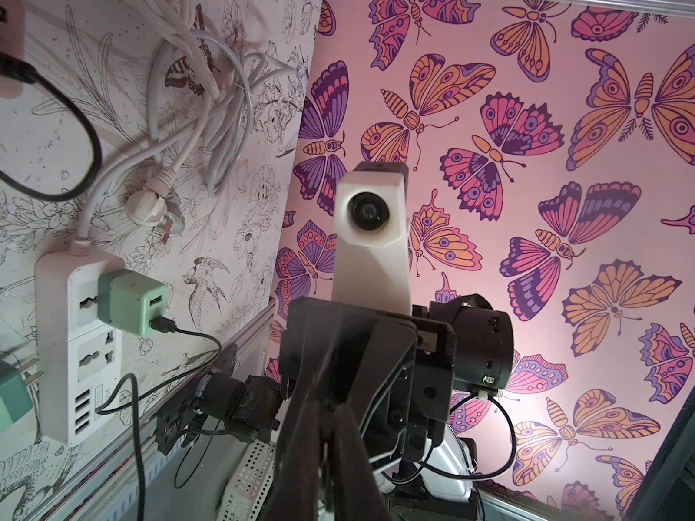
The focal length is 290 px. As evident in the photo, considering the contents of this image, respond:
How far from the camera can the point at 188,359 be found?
17.31 inches

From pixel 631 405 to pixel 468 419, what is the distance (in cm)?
33.7

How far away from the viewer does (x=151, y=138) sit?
265 millimetres

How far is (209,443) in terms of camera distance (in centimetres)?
57.1

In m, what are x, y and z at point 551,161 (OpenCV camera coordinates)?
(0.408, -0.187, 0.615)

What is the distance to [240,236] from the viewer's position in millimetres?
501

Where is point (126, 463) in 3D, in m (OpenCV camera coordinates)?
(-0.280, 0.240, 0.354)

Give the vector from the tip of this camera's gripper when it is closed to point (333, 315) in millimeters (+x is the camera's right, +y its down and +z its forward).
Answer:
(-2, -21, 64)

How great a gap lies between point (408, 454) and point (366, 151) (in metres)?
0.600

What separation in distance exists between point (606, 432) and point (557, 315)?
28.6cm

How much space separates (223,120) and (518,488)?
100.6 centimetres

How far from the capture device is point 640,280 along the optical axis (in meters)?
0.638

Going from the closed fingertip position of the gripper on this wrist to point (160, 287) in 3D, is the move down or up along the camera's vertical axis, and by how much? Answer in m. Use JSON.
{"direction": "up", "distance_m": 0.028}

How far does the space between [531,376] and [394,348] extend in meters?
0.738

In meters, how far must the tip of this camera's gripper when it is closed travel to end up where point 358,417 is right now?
0.019

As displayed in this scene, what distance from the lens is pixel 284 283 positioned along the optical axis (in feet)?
2.530

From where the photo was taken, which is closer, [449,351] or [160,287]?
[449,351]

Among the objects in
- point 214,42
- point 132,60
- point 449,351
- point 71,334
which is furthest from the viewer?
point 214,42

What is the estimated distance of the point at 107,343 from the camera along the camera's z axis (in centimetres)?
24.7

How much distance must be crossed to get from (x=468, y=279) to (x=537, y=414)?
0.352m

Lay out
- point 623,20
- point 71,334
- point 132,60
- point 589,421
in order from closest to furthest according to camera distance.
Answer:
point 71,334 < point 132,60 < point 623,20 < point 589,421

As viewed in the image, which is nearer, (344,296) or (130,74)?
(344,296)

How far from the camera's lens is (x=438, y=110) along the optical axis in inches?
24.67

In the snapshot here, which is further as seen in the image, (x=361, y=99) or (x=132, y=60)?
(x=361, y=99)

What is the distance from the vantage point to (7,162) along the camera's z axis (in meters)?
0.172

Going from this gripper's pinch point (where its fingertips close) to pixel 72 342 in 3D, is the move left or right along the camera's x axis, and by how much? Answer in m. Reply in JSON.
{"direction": "left", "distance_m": 0.209}

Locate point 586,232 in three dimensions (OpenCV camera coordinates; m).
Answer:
(0.488, -0.054, 0.634)
